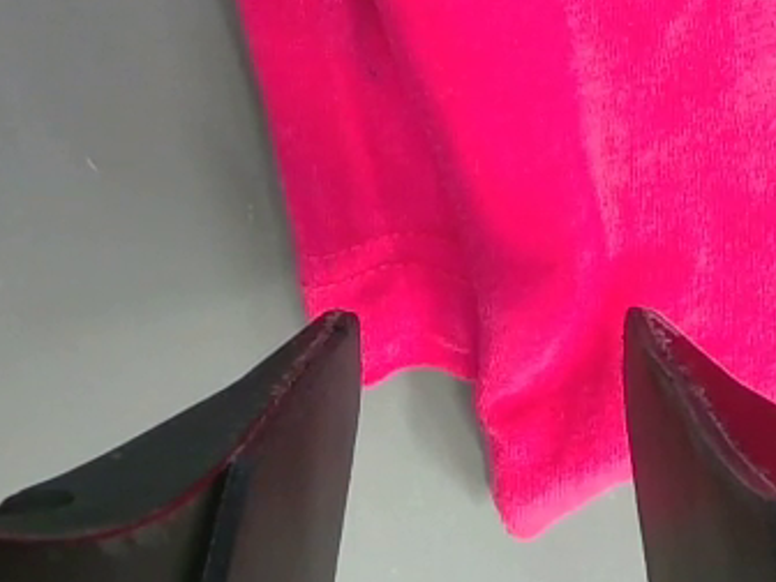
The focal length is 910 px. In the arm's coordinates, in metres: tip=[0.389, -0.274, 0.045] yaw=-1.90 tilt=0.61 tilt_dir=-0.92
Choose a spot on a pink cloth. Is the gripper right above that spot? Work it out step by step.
Pink cloth: pixel (756, 1)
Where the gripper would land: (488, 332)
Error right in the picture ≈ 0.040 m
Error up in the picture ≈ 0.053 m
Picture right, in the arm's axes = (cos(yaw), sin(yaw)) = (cos(-1.90), sin(-1.90)) = (-0.323, -0.946)
Picture up, in the arm's axes = (-sin(yaw), cos(yaw)) = (0.946, -0.323)
Move = error right * picture right + error up * picture up = 0.040 * (-0.323, -0.946) + 0.053 * (0.946, -0.323) = (0.037, -0.055) m
New position = tip + move = (0.389, -0.274) + (0.037, -0.055) = (0.426, -0.329) m
Distance to move = sqrt(0.037^2 + (-0.055)^2) = 0.066 m
Lined up (within 0.02 m)? 0.066 >= 0.02, so no
